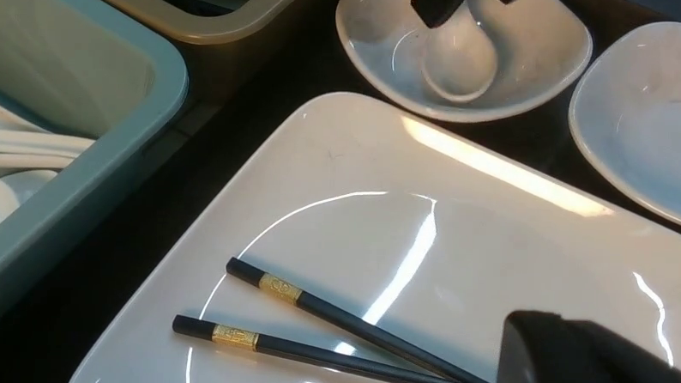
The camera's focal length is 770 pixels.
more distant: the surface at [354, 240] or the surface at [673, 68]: The surface at [673, 68].
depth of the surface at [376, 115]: 0.40 metres.
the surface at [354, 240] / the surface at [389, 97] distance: 0.08 metres.
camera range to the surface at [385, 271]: 0.36 metres.
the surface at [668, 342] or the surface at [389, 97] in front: The surface at [668, 342].
